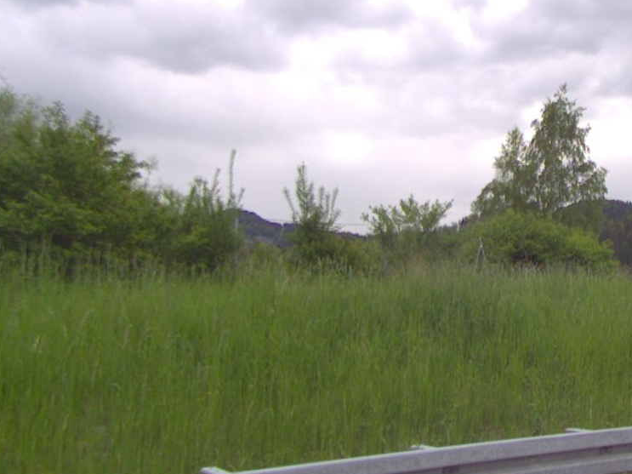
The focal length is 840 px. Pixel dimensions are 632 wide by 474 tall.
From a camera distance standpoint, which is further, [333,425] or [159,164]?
[159,164]

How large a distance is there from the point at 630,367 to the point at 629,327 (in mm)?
706

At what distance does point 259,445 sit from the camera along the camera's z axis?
701 centimetres

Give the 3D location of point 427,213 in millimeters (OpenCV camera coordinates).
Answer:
(2557, -528, 19194)

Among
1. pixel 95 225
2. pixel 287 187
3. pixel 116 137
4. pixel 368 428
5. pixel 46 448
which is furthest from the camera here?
pixel 287 187

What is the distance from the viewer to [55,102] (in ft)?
42.8

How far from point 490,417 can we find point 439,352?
110 cm

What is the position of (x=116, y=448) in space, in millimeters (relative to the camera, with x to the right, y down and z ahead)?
(-1428, 1500, 6461)

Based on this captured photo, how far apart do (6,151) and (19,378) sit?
673 centimetres

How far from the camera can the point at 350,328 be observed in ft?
31.3

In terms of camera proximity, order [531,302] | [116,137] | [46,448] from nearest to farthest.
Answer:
[46,448]
[531,302]
[116,137]

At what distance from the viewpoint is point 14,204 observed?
42.1 ft

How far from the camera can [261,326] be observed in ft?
28.9

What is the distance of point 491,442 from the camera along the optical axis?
7488 mm

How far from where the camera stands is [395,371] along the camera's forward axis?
8.33 meters

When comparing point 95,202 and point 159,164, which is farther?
point 159,164

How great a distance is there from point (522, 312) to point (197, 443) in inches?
213

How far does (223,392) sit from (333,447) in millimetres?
1163

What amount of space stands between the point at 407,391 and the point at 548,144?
3670 cm

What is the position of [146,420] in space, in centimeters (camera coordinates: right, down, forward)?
(-130, 140, 691)

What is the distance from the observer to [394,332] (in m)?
9.11

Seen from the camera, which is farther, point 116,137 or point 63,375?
point 116,137

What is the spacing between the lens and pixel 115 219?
534 inches
